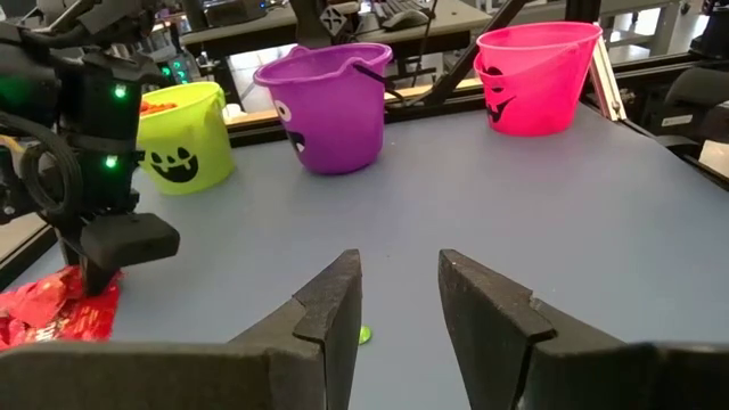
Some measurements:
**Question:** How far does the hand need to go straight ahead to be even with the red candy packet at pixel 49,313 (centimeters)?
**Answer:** 16.4 cm

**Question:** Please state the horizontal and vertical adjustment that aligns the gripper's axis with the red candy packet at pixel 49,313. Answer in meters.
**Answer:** left by 0.281 m, then down by 0.135 m

